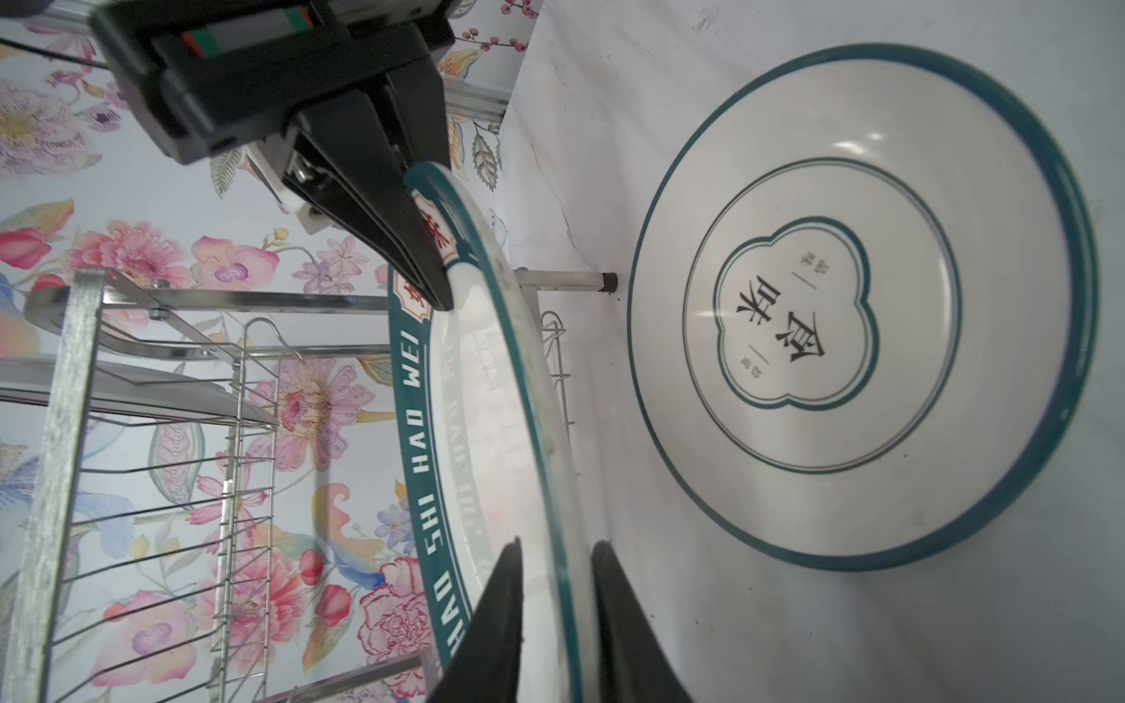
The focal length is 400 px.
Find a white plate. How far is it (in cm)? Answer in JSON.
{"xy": [865, 282], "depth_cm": 15.9}
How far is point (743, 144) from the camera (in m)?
0.209
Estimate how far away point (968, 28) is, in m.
0.130
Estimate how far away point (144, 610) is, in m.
0.436
